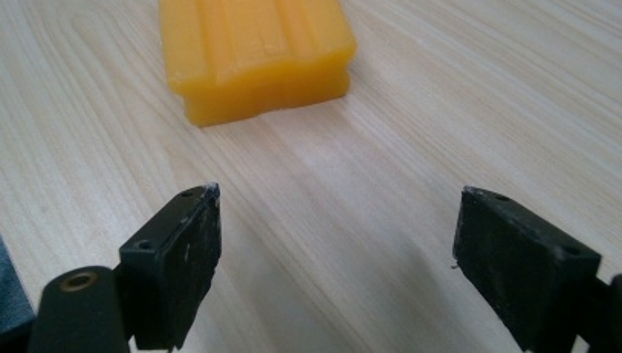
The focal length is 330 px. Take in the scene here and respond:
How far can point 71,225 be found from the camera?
0.409 feet

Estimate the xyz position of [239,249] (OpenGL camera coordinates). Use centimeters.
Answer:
(-2.6, -2.7, -12.0)

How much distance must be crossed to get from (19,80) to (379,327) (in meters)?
0.194

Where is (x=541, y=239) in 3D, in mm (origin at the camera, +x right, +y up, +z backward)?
(46, -13, -67)

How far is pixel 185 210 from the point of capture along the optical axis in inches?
2.98

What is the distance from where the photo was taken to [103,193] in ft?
0.427

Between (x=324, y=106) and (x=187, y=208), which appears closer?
(x=187, y=208)

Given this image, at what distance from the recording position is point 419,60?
0.155 m

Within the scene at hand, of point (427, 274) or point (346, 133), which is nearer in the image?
point (427, 274)

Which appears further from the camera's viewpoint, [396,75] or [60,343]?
[396,75]

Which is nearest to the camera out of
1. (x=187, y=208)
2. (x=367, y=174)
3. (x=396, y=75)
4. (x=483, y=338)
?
(x=187, y=208)

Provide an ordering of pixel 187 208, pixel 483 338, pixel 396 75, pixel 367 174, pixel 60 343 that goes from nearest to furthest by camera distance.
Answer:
pixel 60 343 → pixel 187 208 → pixel 483 338 → pixel 367 174 → pixel 396 75

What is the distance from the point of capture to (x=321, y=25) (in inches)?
5.08

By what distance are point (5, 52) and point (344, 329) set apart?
206mm

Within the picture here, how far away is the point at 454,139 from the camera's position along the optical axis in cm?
13.8

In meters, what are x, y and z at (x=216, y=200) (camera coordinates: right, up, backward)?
(-0.025, -0.006, -0.087)

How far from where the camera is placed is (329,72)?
13.1 centimetres

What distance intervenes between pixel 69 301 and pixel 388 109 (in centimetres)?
12.7

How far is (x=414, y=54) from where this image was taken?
15.7cm

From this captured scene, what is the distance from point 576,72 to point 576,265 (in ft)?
0.427

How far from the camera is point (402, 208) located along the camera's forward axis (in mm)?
126

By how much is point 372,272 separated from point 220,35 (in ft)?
0.342

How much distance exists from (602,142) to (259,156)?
0.456 feet
